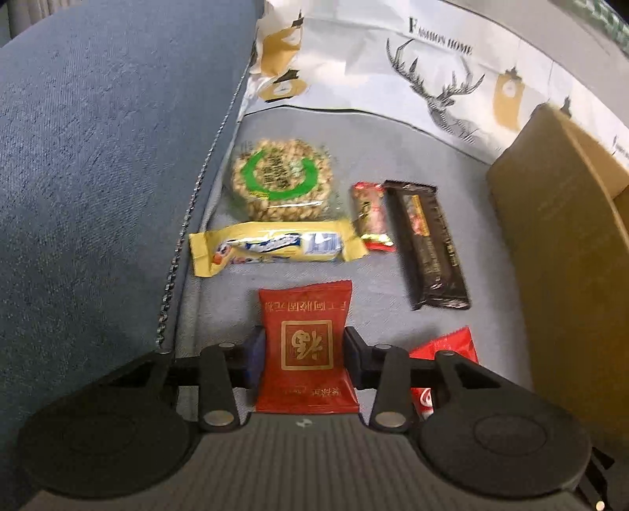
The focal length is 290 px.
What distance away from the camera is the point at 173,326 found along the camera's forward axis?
160 mm

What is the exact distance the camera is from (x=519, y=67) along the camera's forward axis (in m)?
0.326

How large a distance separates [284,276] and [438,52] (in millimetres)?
437

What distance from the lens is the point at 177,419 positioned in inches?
2.19

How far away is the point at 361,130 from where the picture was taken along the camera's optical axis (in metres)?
0.281

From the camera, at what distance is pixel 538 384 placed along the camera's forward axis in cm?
18.1

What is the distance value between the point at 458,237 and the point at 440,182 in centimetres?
6.5

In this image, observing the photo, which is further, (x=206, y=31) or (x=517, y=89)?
(x=517, y=89)

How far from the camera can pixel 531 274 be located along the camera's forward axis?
0.718 feet

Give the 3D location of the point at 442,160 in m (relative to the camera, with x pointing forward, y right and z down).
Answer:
(0.288, 0.153, -0.114)

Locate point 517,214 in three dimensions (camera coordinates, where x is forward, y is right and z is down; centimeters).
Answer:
(24.5, 22.2, -5.1)

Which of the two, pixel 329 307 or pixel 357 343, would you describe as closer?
pixel 357 343

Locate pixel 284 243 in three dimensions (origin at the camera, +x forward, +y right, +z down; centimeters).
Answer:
(18.9, -1.4, -1.3)

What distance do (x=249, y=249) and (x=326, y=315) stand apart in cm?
7.0

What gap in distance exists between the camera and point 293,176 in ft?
0.709

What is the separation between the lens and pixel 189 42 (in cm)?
13.1

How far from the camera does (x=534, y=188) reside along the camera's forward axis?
21.8cm

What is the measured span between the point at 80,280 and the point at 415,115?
1.290ft

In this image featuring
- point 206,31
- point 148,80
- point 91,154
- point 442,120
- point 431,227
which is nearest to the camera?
point 91,154

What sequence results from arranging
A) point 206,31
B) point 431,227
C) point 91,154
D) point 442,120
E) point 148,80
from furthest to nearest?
point 442,120, point 431,227, point 206,31, point 148,80, point 91,154

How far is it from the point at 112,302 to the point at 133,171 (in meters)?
0.051

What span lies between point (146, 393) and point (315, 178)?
18.9cm

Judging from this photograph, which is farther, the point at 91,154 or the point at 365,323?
the point at 365,323
